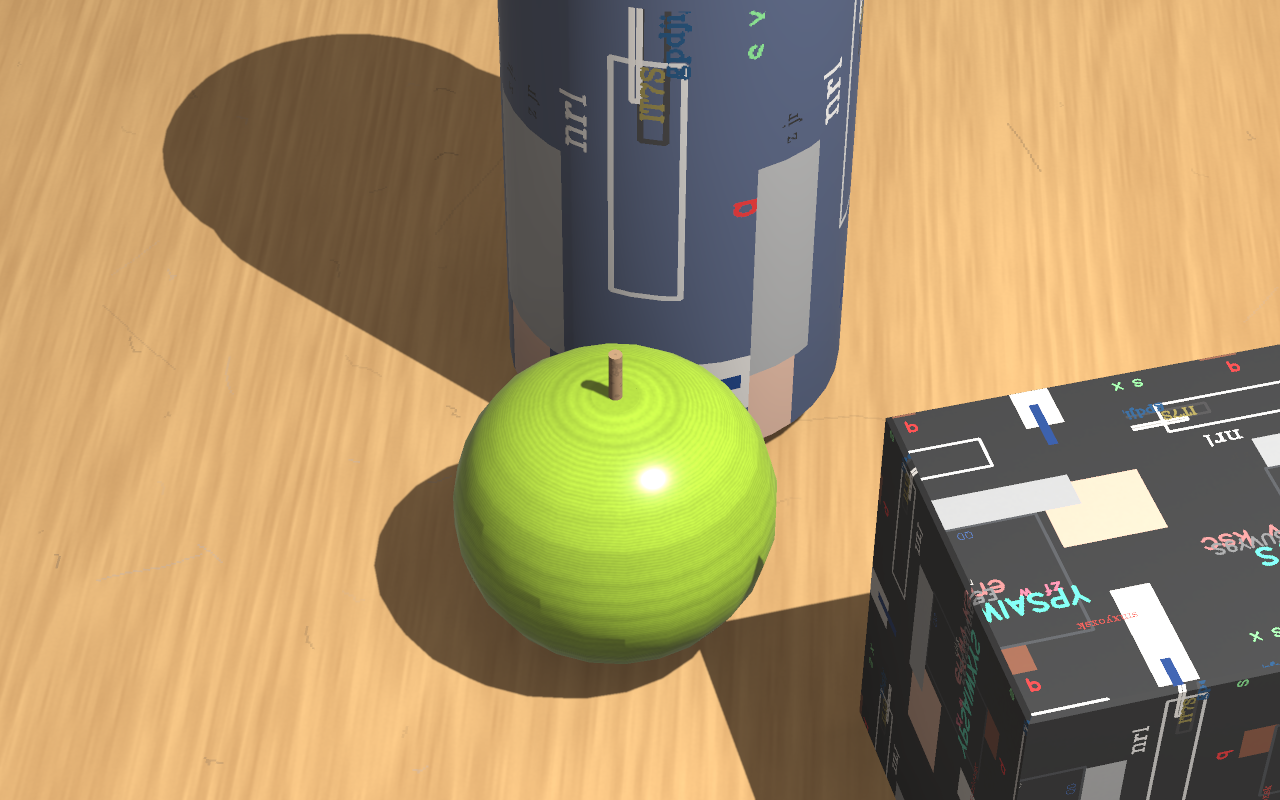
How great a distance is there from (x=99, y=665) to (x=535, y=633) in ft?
0.279

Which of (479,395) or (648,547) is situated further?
(479,395)

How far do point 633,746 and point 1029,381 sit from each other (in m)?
0.127

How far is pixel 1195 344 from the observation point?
2.000ft

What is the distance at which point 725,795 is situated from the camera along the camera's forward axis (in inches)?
20.61

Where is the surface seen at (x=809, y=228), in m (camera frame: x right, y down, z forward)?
(0.032, -0.032, 0.549)

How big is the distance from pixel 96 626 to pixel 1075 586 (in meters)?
0.197

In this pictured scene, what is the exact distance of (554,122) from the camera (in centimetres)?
53.0

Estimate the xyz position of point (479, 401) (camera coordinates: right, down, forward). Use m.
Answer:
(-0.033, 0.000, 0.596)

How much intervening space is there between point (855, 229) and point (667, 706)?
0.142 meters

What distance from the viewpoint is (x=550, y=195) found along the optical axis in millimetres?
543

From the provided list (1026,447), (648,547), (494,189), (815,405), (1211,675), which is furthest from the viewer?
(494,189)

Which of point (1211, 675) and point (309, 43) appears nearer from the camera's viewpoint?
point (1211, 675)

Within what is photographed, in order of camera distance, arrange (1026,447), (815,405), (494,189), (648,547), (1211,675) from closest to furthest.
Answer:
(1211,675), (1026,447), (648,547), (815,405), (494,189)

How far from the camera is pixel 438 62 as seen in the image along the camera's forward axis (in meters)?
0.677

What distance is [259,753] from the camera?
20.86 inches

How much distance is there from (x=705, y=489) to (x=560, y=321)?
65 mm

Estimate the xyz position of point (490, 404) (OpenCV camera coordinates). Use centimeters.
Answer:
(-2.7, 0.1, 53.2)

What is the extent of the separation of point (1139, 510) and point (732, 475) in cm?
8.1

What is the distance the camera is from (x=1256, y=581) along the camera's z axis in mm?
456

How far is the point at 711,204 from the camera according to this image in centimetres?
53.2

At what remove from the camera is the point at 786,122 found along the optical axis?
52.5 centimetres
